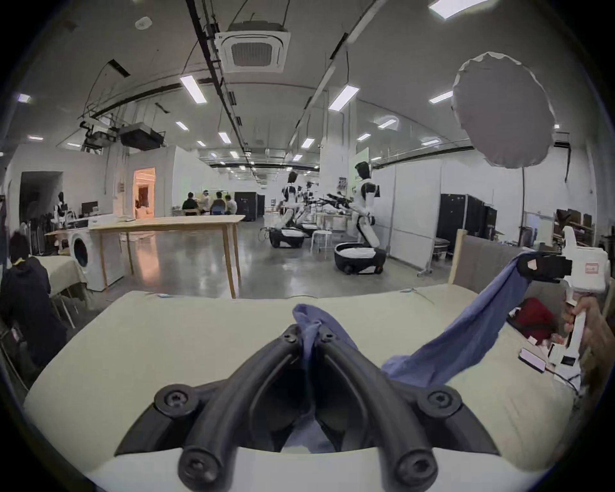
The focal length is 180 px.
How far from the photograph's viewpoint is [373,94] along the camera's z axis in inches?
183.16

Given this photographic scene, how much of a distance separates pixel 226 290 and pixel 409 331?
5.841 ft

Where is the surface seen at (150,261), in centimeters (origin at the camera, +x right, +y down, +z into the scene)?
(-275.8, 25.8, 239.9)

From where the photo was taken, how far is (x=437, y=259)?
3.377 metres

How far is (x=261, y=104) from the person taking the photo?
564.3cm

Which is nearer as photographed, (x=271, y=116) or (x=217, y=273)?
(x=217, y=273)

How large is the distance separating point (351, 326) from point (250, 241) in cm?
382.8

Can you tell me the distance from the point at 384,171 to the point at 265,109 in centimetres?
599.5

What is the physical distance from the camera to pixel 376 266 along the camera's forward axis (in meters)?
2.353

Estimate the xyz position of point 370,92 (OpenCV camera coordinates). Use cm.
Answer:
(216.7, -531.5, 456.0)

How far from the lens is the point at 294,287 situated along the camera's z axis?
1.995 meters

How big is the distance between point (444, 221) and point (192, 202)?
6.964 m

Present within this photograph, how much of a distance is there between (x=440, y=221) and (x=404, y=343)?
4.282 meters

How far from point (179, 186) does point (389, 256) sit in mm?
6974

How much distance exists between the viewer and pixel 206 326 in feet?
1.809

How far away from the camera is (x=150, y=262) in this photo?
2.324 meters

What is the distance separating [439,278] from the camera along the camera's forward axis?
2295mm

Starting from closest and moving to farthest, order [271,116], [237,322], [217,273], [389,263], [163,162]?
[237,322]
[217,273]
[389,263]
[163,162]
[271,116]

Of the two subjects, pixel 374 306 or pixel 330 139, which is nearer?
pixel 374 306

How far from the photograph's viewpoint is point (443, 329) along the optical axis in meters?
0.552

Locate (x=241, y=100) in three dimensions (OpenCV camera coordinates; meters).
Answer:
(-2.578, -5.659, 5.247)

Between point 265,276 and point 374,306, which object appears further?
point 265,276

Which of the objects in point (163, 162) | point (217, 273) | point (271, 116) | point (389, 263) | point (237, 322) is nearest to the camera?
point (237, 322)
